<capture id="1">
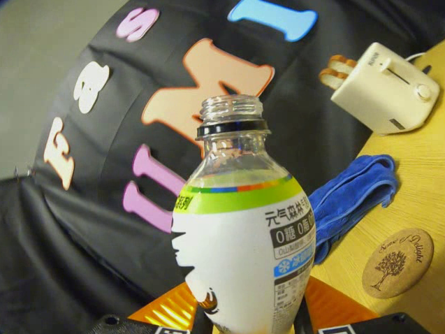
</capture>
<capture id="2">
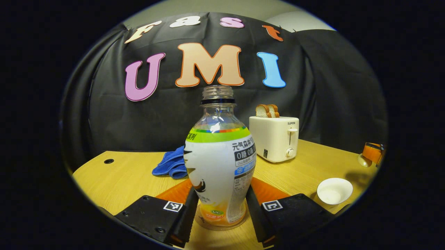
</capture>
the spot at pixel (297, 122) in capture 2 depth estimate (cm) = 28.8
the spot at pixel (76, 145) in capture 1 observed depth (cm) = 82.7
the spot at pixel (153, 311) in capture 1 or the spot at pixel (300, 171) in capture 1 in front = spot at pixel (153, 311) in capture 1
